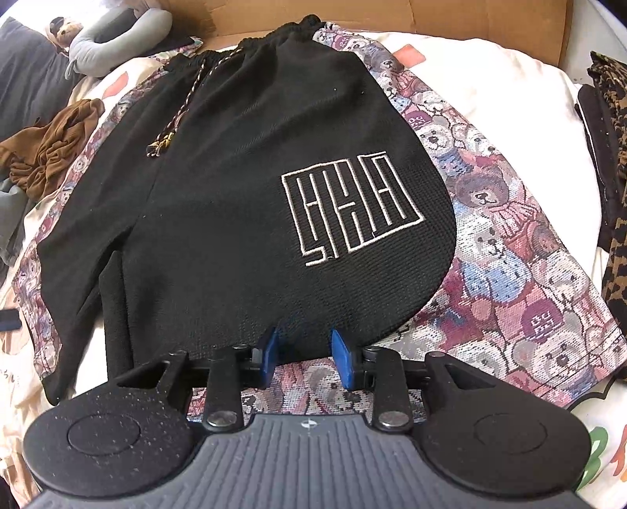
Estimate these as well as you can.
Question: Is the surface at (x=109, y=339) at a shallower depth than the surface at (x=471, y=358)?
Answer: no

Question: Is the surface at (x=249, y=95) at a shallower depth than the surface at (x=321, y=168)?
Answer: no

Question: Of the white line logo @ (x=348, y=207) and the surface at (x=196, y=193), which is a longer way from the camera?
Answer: the surface at (x=196, y=193)

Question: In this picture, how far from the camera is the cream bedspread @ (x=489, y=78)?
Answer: 218 millimetres

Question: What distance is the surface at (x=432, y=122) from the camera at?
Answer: 206 millimetres

